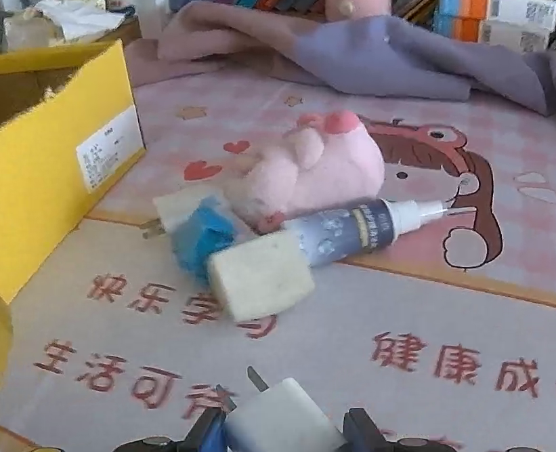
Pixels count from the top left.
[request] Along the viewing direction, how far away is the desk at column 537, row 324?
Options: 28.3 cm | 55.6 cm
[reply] 28.3 cm
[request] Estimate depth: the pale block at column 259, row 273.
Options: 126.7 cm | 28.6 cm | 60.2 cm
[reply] 28.6 cm
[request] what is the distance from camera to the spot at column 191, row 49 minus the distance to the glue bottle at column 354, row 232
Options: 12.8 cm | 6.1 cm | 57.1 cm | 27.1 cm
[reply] 27.1 cm
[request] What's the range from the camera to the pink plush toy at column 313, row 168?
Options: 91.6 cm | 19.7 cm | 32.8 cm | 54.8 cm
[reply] 32.8 cm
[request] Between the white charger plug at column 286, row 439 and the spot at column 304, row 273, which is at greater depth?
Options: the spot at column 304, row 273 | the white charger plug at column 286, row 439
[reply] the spot at column 304, row 273
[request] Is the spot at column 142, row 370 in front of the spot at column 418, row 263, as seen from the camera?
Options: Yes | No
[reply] Yes
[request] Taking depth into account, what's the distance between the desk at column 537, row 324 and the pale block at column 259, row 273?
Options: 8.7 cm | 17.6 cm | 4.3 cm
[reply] 17.6 cm
